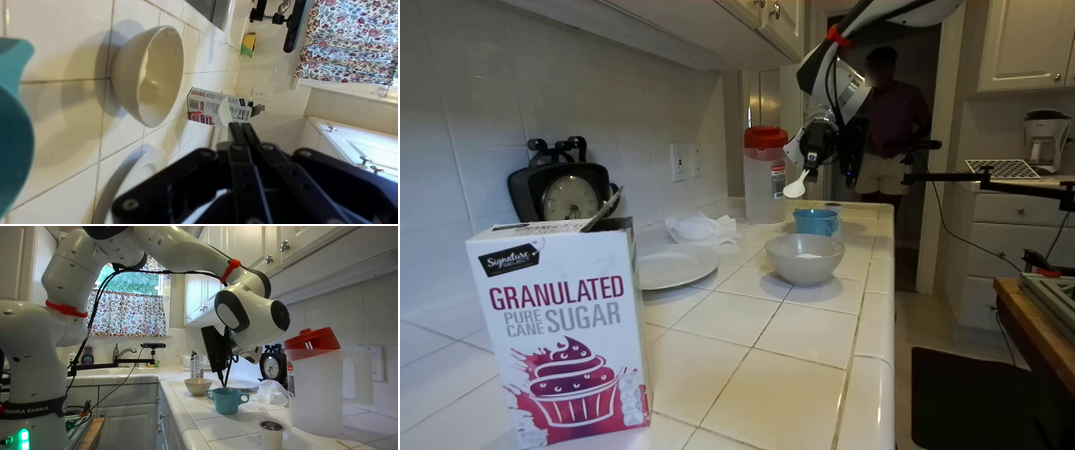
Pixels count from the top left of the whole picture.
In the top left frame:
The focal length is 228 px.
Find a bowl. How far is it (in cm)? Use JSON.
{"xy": [129, 71], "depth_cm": 23.2}
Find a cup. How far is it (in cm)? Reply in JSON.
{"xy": [15, 136], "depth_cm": 12.4}
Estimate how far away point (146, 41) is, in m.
0.232
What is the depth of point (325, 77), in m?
1.303
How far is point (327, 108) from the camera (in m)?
1.378
